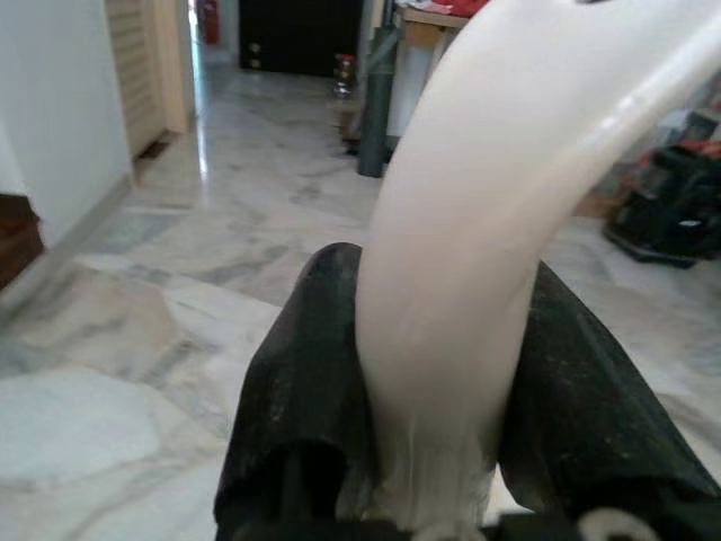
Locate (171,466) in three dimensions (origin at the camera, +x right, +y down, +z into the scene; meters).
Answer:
(-0.339, 0.359, 0.820)

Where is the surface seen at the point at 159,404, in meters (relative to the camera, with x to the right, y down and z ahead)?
(-0.402, 0.276, 0.915)

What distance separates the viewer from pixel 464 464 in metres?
0.064

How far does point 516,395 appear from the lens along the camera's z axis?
61 mm

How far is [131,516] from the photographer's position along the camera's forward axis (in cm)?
76.1

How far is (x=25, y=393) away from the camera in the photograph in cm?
88.9

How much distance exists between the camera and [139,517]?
760 millimetres

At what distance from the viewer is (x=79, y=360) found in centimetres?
98.1

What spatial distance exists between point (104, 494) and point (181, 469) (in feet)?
0.416

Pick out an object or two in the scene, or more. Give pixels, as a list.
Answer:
- white dustpan handle (472, 283)

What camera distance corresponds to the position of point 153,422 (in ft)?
2.890

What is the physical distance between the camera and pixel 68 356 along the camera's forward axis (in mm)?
982

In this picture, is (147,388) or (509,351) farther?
(147,388)

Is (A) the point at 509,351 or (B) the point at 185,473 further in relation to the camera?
(B) the point at 185,473

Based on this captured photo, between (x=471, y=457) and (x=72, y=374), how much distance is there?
1084mm

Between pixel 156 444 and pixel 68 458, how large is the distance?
14.6 centimetres

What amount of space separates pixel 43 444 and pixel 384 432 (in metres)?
1.005
